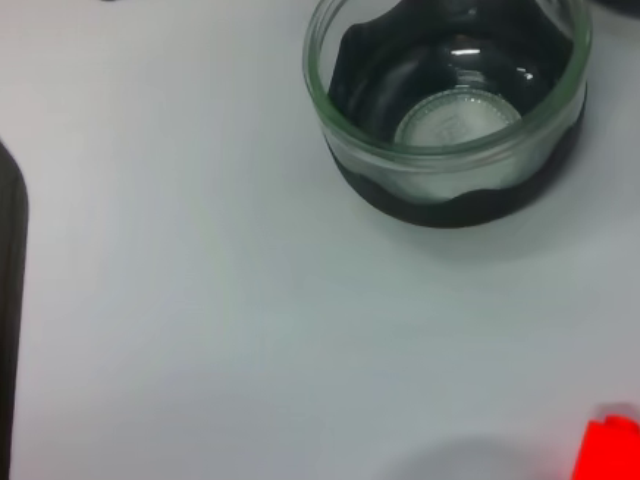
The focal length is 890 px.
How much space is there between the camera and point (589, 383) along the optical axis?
0.23 metres

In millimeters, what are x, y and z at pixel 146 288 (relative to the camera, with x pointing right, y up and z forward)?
(-54, -15, 282)

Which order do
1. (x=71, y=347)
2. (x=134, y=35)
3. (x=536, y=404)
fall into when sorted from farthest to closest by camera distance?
(x=134, y=35) > (x=71, y=347) > (x=536, y=404)

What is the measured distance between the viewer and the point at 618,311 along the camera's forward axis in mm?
240

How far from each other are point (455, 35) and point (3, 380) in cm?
94.0

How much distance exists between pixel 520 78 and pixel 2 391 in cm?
94.5

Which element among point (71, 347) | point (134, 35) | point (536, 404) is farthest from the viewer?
point (134, 35)

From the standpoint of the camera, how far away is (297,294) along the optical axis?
0.27 m

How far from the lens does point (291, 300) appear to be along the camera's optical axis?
0.27m

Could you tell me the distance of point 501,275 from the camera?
0.25 metres

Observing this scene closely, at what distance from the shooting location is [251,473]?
0.804 ft

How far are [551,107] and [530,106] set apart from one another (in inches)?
1.45

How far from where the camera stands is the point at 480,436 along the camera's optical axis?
233 mm

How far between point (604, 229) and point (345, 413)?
91 millimetres

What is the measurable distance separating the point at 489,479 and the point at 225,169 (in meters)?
0.13

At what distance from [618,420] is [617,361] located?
2.0cm

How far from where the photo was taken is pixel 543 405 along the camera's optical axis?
0.23 metres

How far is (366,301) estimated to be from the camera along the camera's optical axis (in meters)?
0.26

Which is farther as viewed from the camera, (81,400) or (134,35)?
(134,35)

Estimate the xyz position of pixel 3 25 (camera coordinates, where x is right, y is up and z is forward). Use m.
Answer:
(-0.119, 0.081, 0.352)

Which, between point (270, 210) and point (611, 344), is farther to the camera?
point (270, 210)

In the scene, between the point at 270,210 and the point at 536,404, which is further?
the point at 270,210

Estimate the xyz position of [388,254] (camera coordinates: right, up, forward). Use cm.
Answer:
(2.0, -0.4, 26.5)
